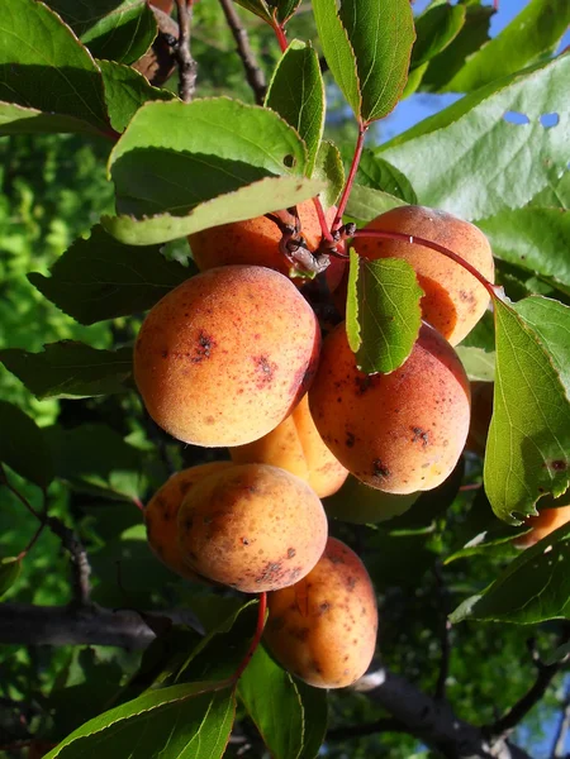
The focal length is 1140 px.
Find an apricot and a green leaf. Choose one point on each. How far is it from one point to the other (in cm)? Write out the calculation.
Apricot: pixel (226, 356), depth: about 26.4 cm
Green leaf: pixel (215, 210), depth: about 23.0 cm
Gap in the image plane: about 2.9 cm
Depth gap = 26.4 - 23.0 = 3.4 cm
Straight-line distance = sqrt(gap in the image plane^2 + depth gap^2) = sqrt(2.9^2 + 3.4^2) = 4.5 cm
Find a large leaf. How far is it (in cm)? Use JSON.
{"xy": [108, 278], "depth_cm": 32.3}
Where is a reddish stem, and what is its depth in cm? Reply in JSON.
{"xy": [433, 247], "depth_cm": 28.2}
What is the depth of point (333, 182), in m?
0.28
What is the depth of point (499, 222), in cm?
35.4
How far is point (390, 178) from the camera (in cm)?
33.7
